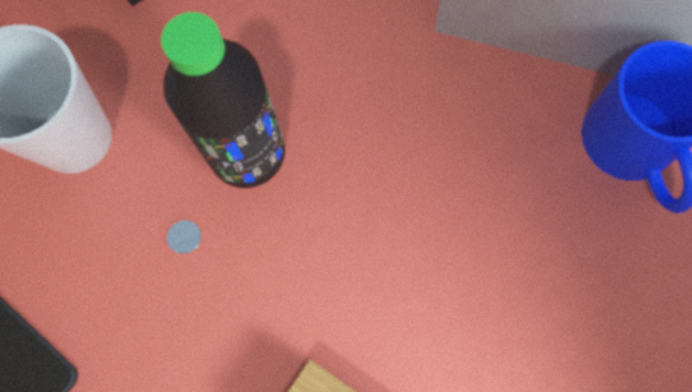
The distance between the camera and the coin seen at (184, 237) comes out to 21 inches.
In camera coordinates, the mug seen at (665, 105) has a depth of 21 inches.
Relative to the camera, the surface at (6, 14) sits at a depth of 23 inches.
